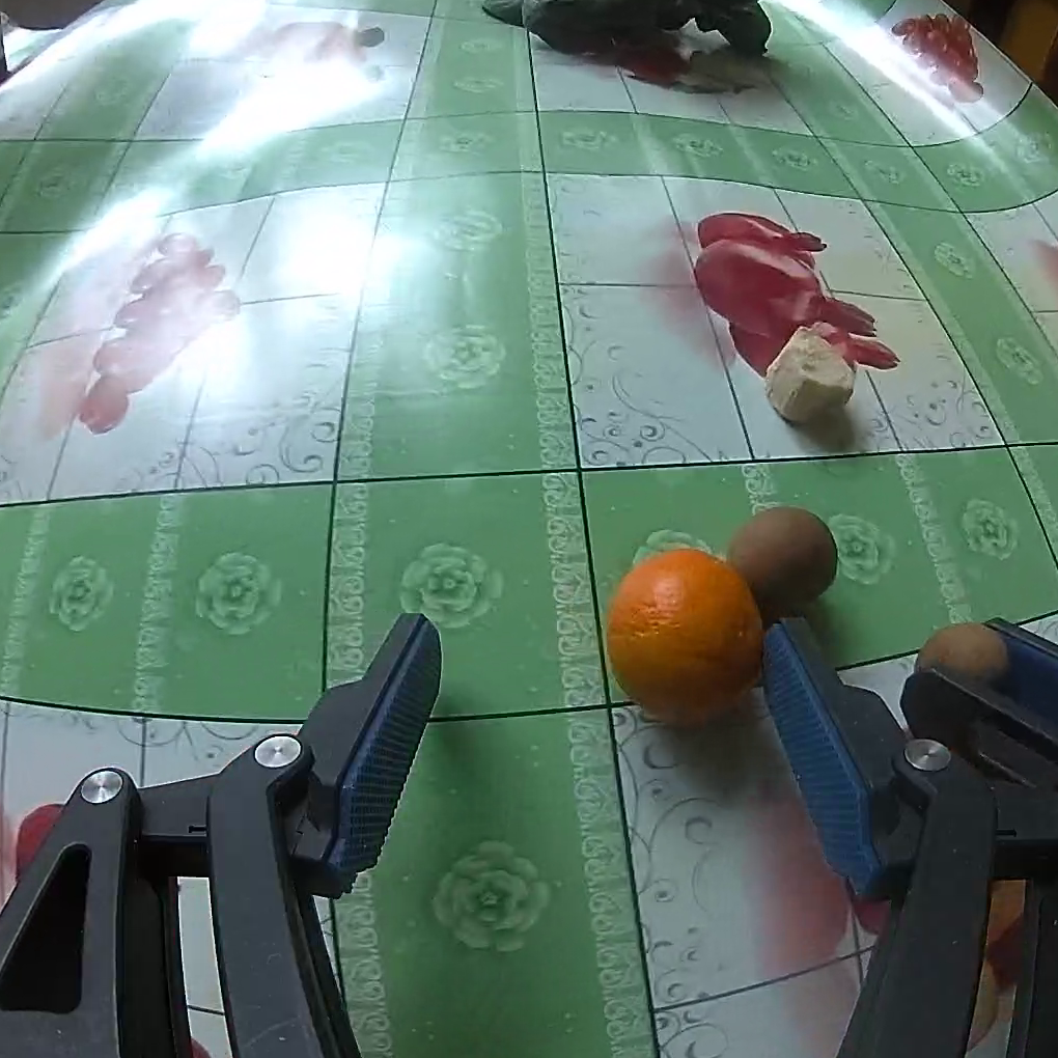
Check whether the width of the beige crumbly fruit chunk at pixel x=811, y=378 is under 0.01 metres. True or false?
False

